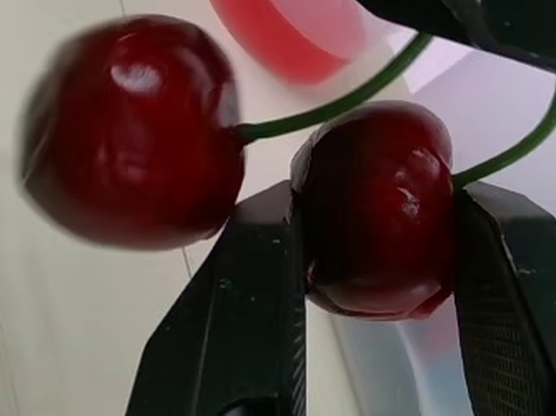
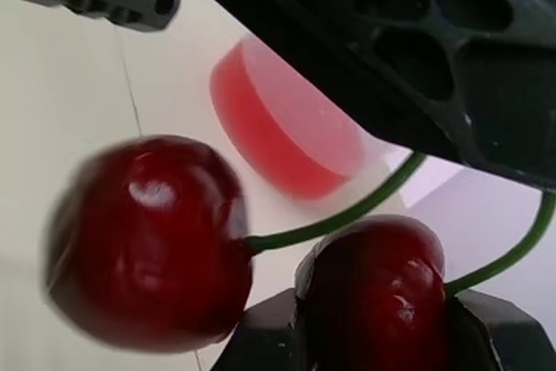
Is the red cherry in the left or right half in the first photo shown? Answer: left
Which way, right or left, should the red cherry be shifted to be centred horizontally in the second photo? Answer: right
